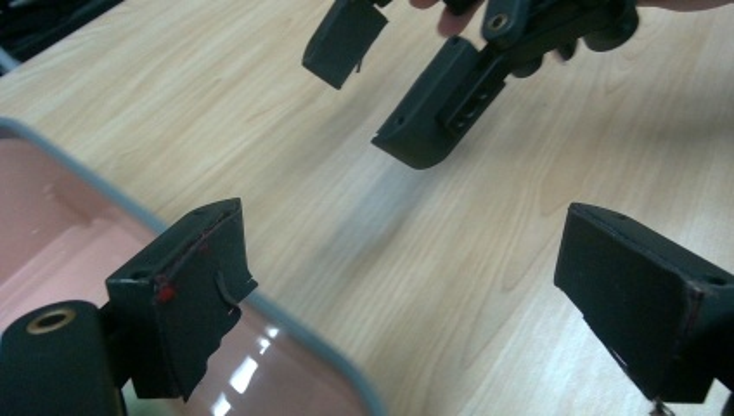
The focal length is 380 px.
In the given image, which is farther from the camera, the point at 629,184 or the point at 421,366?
the point at 629,184

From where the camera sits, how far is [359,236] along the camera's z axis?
240 millimetres

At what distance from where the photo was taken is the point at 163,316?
0.209 feet

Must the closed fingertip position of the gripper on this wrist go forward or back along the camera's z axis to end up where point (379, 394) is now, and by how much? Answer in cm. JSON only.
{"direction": "forward", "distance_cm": 7.9}

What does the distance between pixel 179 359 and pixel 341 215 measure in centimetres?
18.4

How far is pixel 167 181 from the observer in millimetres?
275

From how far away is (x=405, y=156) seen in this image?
122mm

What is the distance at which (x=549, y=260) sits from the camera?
0.223 m

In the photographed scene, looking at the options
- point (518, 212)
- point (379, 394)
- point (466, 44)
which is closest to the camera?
point (466, 44)

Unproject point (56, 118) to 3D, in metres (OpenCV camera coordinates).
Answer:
(-0.267, -0.077, 0.320)

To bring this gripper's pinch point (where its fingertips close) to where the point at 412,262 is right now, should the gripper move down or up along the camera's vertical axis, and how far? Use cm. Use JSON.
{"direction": "down", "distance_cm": 2.5}

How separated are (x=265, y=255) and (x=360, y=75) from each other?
173 mm

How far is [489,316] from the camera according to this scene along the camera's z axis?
209 mm

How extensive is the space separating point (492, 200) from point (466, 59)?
152 mm

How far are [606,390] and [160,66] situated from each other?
415 millimetres

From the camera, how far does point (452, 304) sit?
214mm

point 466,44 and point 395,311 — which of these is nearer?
point 466,44

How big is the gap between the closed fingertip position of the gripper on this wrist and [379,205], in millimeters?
138

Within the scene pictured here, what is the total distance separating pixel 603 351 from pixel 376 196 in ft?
0.509

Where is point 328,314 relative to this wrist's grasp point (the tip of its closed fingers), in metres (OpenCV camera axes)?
(-0.032, 0.053, 0.102)

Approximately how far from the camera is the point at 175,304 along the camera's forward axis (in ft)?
0.219

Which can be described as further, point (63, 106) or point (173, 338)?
point (63, 106)

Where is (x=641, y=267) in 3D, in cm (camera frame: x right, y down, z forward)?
(5.1, 1.1, 7.0)

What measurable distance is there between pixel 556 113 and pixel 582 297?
0.234 meters

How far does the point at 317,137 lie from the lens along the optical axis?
285 mm

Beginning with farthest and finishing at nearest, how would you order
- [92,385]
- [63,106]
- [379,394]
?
1. [63,106]
2. [379,394]
3. [92,385]

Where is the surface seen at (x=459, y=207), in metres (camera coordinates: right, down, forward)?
(0.060, -0.001, 0.246)
